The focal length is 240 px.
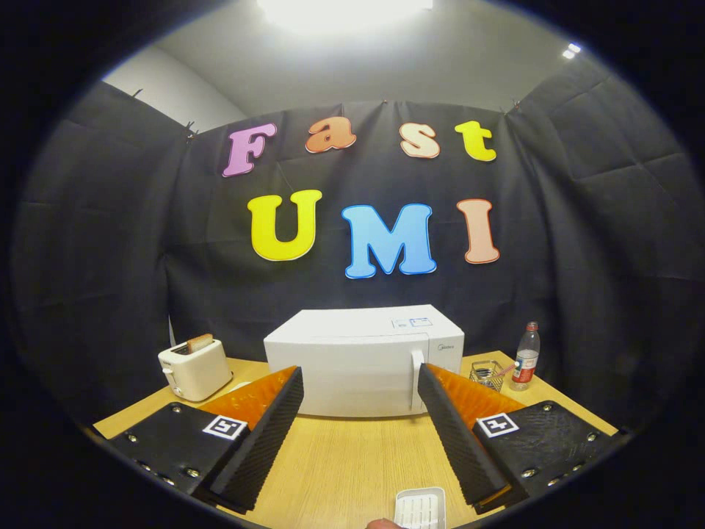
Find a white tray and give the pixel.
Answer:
[421,507]

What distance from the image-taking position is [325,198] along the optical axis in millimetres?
908

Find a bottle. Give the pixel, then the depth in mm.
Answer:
(526,356), 423 mm

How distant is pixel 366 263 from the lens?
0.882m

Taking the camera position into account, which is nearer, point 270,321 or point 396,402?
point 396,402

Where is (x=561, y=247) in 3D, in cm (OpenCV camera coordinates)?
(77.6, -8.6, 64.5)

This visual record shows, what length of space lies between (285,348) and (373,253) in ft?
1.830

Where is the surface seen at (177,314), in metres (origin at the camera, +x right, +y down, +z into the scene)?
(-0.788, 0.241, 0.846)

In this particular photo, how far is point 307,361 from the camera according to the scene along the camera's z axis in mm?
416

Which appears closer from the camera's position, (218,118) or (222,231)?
(222,231)

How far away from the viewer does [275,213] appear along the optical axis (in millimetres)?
908

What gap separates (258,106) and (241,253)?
8.040 ft

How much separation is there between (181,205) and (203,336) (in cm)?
72.1

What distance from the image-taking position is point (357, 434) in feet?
1.216

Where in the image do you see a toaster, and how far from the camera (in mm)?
[195, 368], 470 mm

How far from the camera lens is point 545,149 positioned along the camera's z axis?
2.128 ft

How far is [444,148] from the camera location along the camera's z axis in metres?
0.896

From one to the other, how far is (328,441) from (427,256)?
75.8 cm

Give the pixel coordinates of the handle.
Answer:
[416, 378]

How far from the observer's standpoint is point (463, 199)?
87.0cm

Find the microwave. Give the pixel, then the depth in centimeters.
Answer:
(365,359), 40.9 centimeters

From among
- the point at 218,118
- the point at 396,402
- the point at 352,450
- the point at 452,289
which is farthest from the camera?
the point at 218,118
